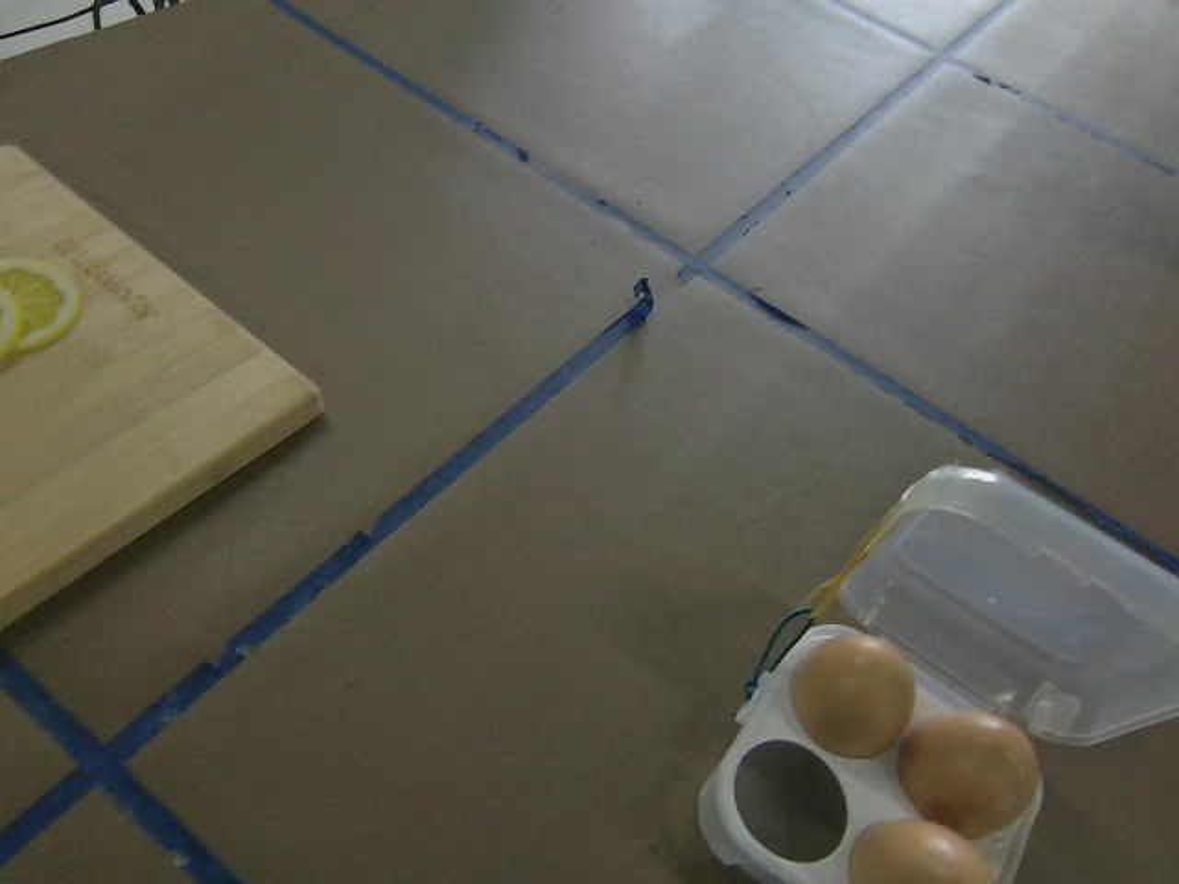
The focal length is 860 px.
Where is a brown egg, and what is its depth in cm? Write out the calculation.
Location: (853, 691)
Endpoints: (811, 738), (897, 652)
Size in the image = √((897 - 811)² + (738 - 652)²) = 122 px
Real size ≈ 4.9 cm
Depth = focal length · real size / size in the image = 860 · 4.9 / 122 = 34.5 cm
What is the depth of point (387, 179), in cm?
47.3
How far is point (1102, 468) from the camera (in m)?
0.443
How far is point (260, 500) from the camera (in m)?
0.365
